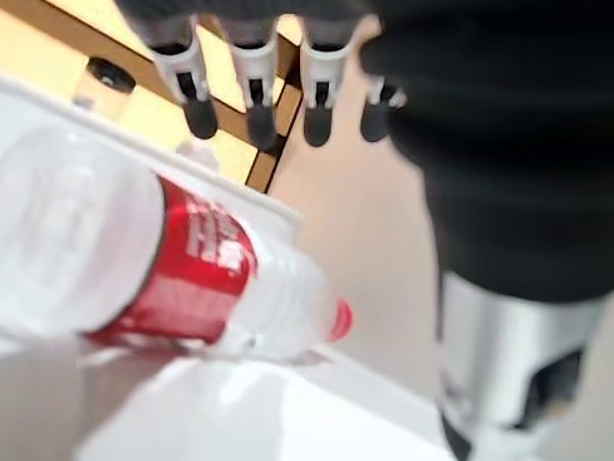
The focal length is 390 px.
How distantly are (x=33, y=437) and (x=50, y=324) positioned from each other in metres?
0.051

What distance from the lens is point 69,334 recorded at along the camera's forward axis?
12.6 cm

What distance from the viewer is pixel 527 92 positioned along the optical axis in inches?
1.87

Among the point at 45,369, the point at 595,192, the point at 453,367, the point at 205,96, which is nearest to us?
the point at 595,192

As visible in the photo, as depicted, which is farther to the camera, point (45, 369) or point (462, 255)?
point (45, 369)

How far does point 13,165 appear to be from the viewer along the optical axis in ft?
0.386

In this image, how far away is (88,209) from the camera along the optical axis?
0.113 m

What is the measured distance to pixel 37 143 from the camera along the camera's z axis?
119 millimetres

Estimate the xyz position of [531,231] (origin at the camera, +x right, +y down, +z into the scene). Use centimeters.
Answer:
(3.0, 0.0, 5.4)

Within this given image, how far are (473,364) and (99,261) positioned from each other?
0.345 ft

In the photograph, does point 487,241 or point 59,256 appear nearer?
point 487,241

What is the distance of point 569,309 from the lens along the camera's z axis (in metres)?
0.057

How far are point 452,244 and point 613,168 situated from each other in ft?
0.072

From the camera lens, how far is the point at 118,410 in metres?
0.097

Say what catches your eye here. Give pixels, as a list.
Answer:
- bottle (134,259)

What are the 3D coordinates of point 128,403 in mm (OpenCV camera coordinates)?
(-48, 46, 102)

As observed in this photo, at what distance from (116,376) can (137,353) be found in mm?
23

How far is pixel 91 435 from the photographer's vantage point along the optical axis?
83mm
